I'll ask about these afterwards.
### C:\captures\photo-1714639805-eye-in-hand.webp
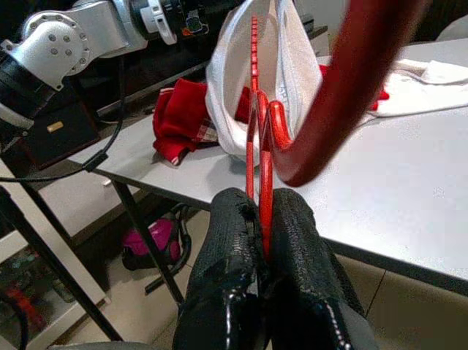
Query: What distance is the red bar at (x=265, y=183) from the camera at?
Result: 85 millimetres
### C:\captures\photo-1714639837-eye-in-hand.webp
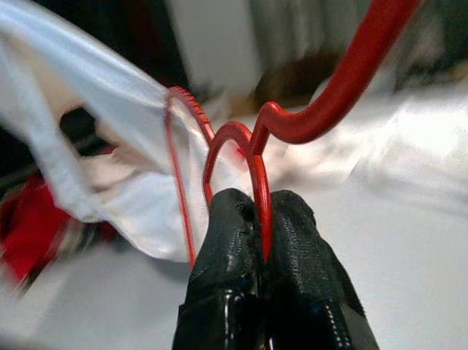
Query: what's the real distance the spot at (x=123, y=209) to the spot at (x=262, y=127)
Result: 245 millimetres
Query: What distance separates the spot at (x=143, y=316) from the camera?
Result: 282 millimetres
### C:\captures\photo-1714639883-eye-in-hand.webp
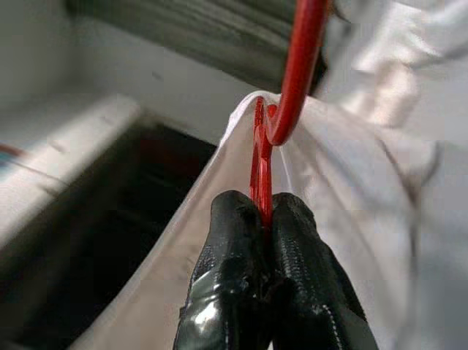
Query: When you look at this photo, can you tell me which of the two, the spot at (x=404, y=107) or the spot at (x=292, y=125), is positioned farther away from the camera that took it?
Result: the spot at (x=404, y=107)
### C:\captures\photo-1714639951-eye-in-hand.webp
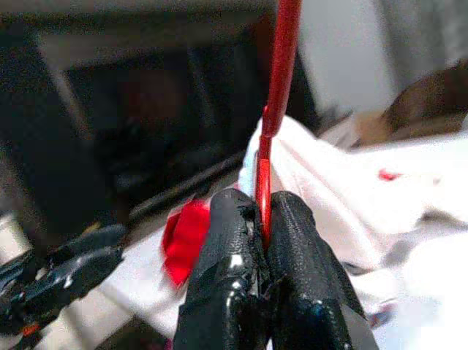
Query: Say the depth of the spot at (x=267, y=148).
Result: 96 millimetres
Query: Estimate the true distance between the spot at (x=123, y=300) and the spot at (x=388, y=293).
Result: 408 millimetres
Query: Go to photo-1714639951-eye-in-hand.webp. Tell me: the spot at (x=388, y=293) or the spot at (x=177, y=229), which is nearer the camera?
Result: the spot at (x=388, y=293)
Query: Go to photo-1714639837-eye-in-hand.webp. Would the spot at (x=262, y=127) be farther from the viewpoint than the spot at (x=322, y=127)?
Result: yes
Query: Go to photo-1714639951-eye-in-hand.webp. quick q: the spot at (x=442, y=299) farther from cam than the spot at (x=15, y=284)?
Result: yes
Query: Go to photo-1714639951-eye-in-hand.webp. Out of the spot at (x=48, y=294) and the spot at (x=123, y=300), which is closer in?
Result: the spot at (x=48, y=294)
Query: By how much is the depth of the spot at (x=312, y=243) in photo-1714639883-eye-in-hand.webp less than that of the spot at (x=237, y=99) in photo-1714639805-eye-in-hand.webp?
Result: 270 millimetres
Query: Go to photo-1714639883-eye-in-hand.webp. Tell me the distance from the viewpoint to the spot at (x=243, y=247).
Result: 65 millimetres
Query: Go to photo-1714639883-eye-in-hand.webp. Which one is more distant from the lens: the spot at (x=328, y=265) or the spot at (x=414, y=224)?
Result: the spot at (x=414, y=224)
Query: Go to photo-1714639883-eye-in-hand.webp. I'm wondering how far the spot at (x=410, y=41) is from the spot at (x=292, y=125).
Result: 293 millimetres
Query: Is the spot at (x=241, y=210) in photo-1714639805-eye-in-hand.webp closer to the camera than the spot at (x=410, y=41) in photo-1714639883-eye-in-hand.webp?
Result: yes
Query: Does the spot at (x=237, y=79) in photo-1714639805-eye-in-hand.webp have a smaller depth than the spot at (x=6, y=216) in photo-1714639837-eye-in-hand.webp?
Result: yes
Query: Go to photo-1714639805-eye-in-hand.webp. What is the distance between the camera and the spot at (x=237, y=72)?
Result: 312 millimetres
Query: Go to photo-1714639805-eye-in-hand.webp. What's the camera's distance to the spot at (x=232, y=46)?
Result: 286 millimetres
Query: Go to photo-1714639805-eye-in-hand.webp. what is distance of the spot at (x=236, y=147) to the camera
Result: 337 millimetres
